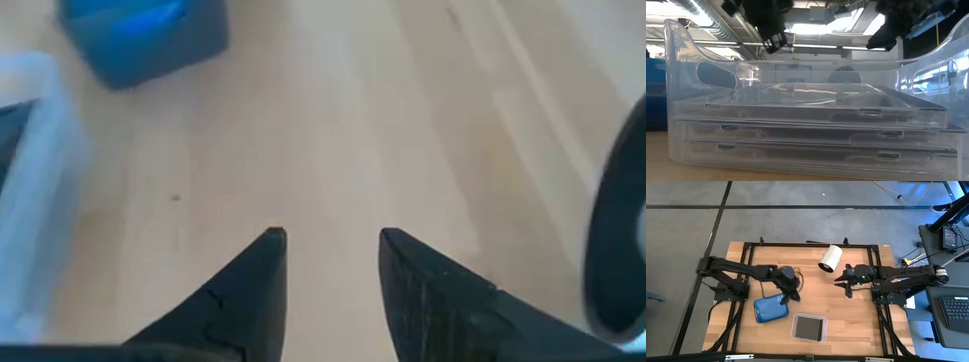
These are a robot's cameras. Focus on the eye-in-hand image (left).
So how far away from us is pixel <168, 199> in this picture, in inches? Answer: 12.9 in
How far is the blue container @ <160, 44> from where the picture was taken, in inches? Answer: 14.4 in
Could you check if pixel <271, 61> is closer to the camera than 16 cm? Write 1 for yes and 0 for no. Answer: 0
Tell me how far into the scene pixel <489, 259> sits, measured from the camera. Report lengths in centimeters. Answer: 29.9 cm
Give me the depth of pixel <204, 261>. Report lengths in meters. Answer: 0.302 m
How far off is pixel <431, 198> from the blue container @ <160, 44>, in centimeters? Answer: 24.0 cm
